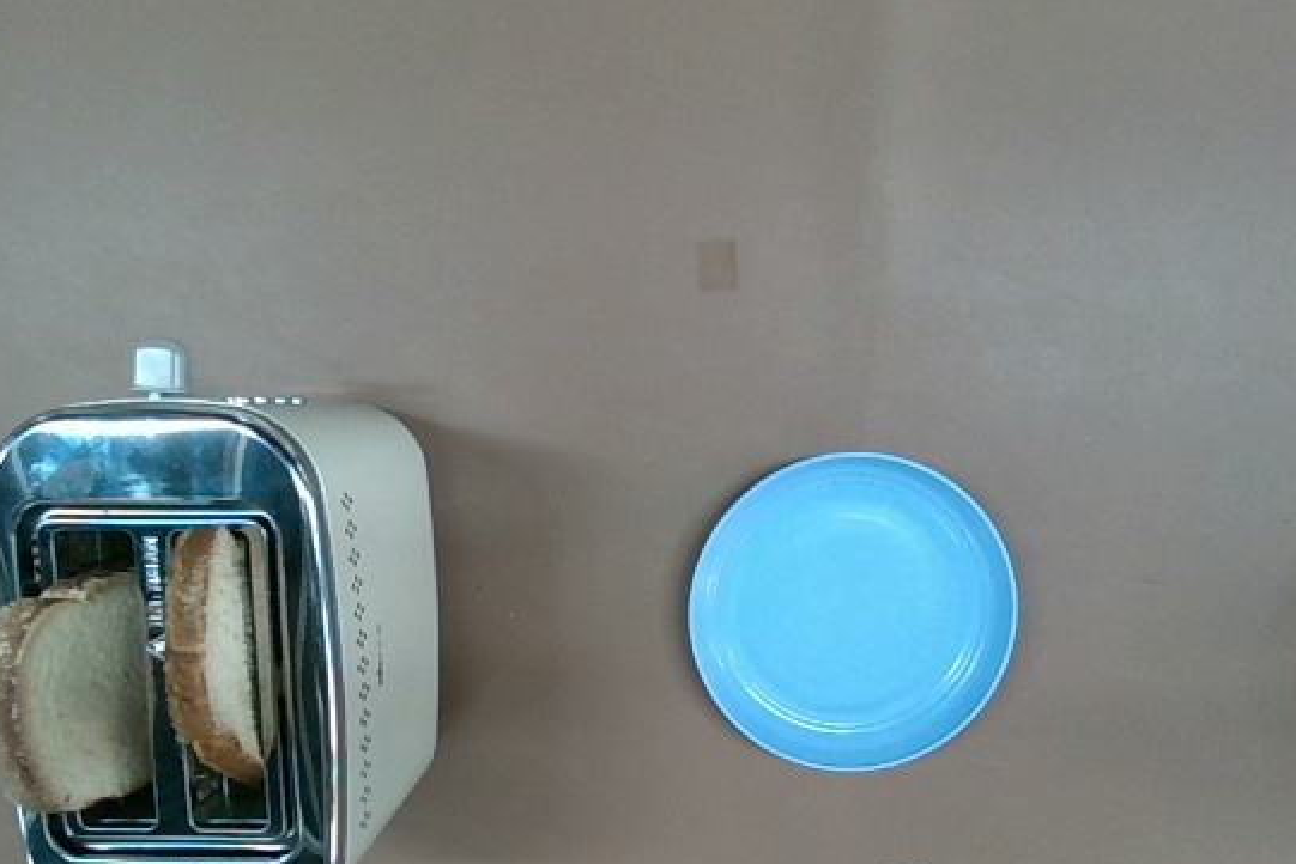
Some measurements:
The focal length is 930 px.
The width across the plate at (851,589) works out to 0.200 m.
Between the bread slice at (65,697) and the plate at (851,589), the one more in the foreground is the bread slice.
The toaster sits 0.408 m from the camera.
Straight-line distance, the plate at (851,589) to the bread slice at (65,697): 0.415 m.
